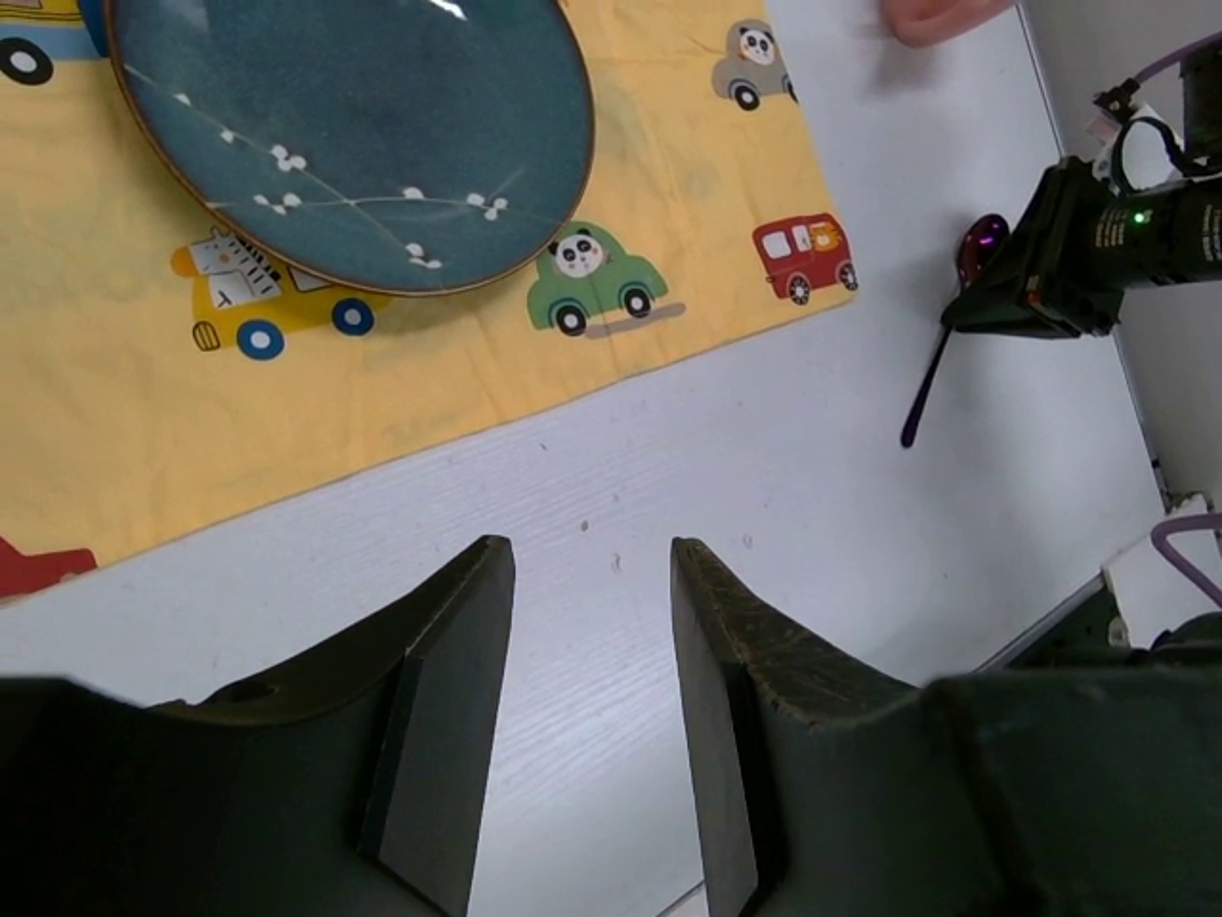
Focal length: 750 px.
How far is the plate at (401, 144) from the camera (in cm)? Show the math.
Real size ≈ 19.8 cm
Edges: (155, 148), (592, 148)
Apparent size = 592 − 155 = 437 px
Depth = focal length × real size ÷ apparent size = 750 × 19.8 ÷ 437 = 34.0 cm
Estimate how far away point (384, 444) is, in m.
0.348
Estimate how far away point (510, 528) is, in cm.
37.5
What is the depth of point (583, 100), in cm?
38.9
